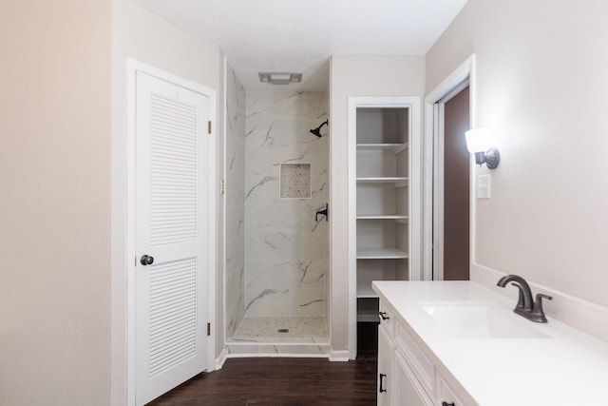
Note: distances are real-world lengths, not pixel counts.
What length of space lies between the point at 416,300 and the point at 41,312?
7.00 ft

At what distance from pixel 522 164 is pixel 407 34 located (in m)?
1.43

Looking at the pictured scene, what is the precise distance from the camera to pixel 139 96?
193cm

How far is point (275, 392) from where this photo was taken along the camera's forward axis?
213 centimetres

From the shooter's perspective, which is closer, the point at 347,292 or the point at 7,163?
the point at 7,163

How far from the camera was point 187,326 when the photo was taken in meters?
2.24

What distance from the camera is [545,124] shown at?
3.96 feet

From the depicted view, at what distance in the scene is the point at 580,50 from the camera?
1.05m

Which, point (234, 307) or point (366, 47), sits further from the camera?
point (234, 307)

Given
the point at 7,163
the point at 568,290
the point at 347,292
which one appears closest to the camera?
the point at 568,290

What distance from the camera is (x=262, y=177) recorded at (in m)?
3.42

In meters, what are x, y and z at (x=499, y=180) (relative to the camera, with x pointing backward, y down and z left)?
(-1.50, -0.12, -1.00)

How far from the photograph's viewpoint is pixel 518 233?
1.37 m

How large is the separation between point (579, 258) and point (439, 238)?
4.77 ft

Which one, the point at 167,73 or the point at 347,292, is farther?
the point at 347,292

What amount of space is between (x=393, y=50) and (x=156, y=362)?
9.84 ft

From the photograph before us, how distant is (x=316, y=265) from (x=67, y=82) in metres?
2.70

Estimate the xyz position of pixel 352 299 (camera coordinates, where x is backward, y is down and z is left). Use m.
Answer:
(-2.55, 0.83, -0.42)

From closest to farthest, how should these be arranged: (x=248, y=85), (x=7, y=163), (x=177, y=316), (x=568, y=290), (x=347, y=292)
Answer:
1. (x=568, y=290)
2. (x=7, y=163)
3. (x=177, y=316)
4. (x=347, y=292)
5. (x=248, y=85)

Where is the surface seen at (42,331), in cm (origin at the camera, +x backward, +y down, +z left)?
(-176, 77, 156)

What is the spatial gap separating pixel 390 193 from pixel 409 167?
72cm

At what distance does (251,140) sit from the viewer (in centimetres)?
342

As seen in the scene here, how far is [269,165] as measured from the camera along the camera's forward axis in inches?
135
